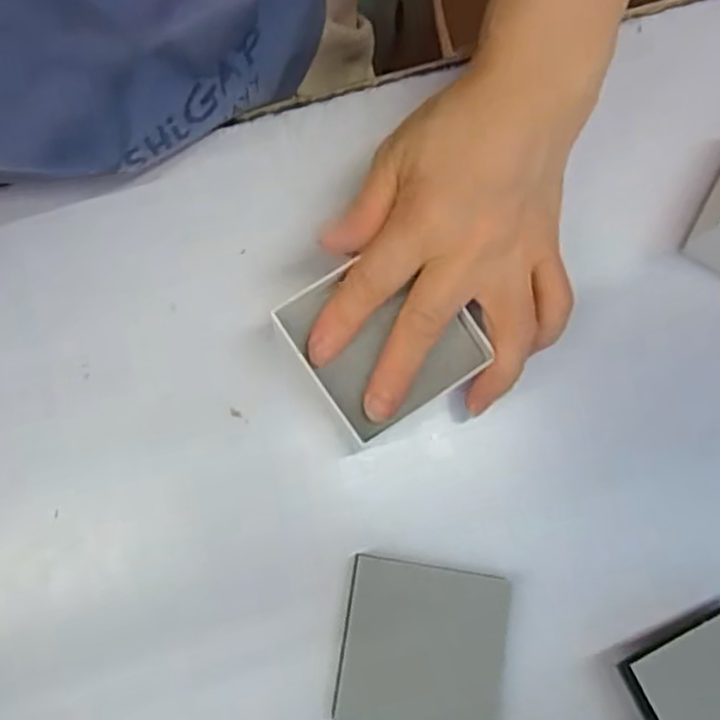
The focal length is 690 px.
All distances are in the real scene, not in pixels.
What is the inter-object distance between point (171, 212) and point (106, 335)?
2.54 inches

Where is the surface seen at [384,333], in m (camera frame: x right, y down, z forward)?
(0.009, -0.011, 0.287)

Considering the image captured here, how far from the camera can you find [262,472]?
303 mm

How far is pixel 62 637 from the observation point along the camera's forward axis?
282 millimetres

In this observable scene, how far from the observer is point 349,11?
1.555 feet

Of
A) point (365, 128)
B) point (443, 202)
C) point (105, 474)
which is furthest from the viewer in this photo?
point (365, 128)

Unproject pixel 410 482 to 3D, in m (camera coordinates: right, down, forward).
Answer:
(0.021, 0.054, 0.304)

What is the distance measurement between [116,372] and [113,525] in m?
0.067

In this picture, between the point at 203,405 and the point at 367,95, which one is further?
the point at 367,95

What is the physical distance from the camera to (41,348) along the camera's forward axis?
1.005 ft

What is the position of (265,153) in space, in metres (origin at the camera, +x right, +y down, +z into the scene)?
(-0.045, -0.097, 0.326)

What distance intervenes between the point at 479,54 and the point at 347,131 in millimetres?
74

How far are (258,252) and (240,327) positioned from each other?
0.036 m

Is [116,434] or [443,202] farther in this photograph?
[116,434]

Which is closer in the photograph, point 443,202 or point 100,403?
point 443,202

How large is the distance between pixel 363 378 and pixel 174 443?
9.0 cm

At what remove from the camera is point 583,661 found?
0.289m

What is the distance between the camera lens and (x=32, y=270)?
0.312 metres

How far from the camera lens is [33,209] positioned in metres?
0.316

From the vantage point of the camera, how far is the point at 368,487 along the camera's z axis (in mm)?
303

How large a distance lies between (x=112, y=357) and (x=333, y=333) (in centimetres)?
10.3

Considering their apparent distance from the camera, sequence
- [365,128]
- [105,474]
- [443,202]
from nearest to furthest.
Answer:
[443,202] → [105,474] → [365,128]

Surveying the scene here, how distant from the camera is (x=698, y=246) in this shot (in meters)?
0.321
